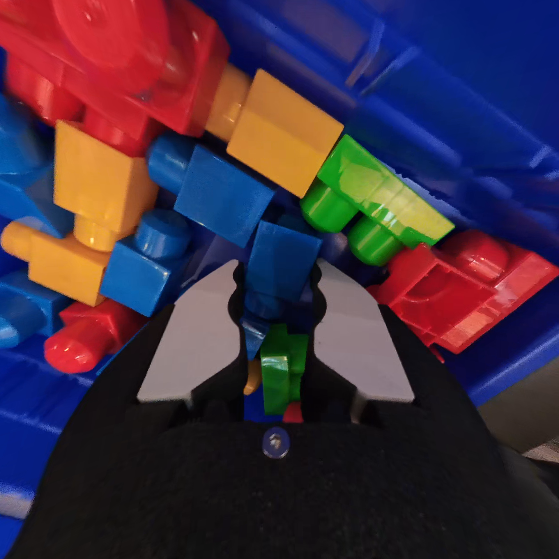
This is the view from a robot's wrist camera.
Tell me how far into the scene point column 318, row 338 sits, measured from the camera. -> 78 mm.
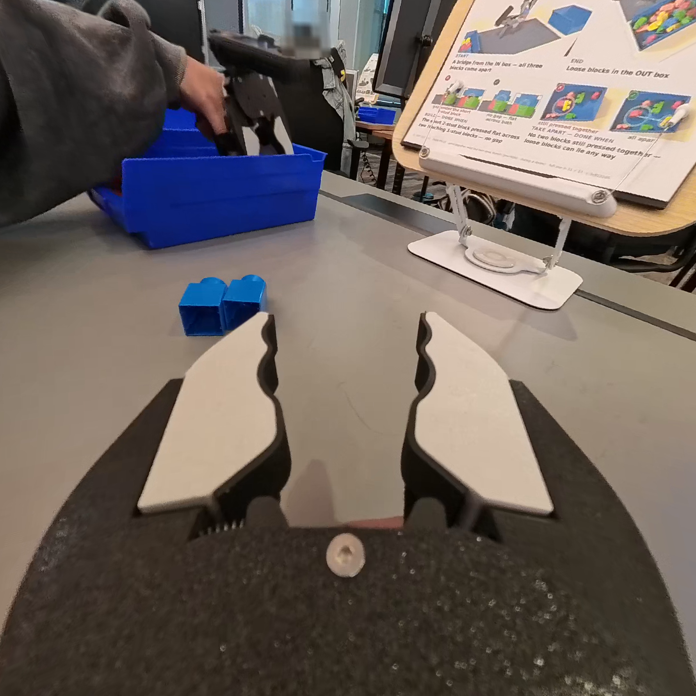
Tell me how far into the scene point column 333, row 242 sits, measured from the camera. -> 471 mm.
